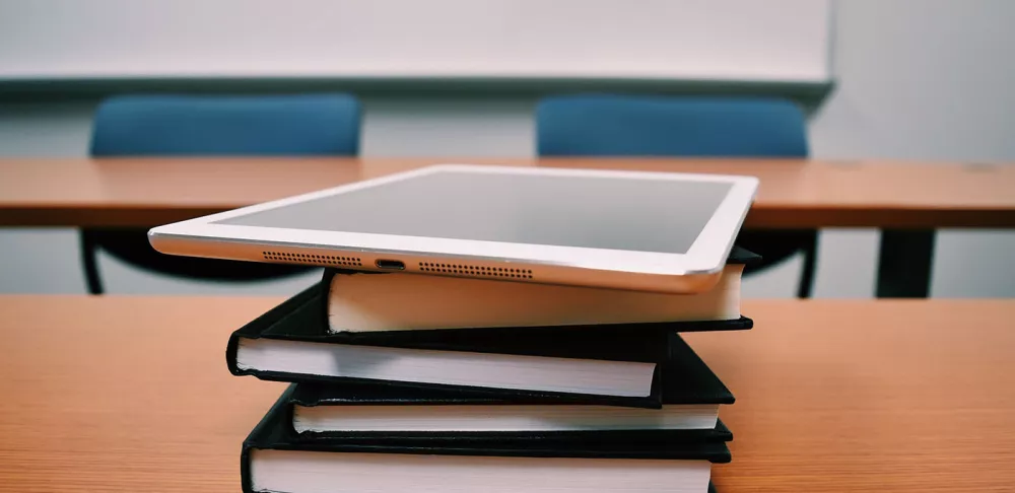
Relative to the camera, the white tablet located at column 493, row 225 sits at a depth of 25.3 centimeters.
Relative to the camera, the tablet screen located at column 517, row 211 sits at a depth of 27.9 centimeters.
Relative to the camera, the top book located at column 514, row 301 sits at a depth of 24.9 centimeters.
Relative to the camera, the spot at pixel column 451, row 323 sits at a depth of 25.5 centimeters.
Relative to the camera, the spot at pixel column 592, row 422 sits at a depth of 25.5 centimeters.
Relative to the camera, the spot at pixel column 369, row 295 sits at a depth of 25.2 centimeters.
